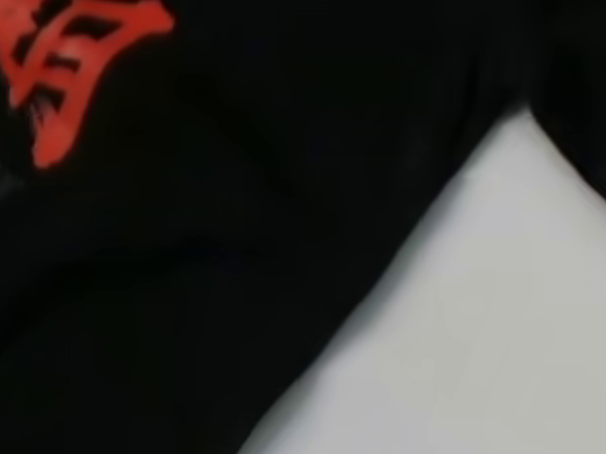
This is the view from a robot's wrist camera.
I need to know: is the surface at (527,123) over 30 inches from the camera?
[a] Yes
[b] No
[b]
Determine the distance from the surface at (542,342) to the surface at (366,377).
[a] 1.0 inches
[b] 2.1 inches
[b]
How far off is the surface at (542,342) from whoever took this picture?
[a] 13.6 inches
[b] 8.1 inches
[a]
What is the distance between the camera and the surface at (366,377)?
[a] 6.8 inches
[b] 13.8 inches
[b]
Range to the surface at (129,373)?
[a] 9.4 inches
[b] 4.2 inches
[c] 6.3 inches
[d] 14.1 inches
[d]
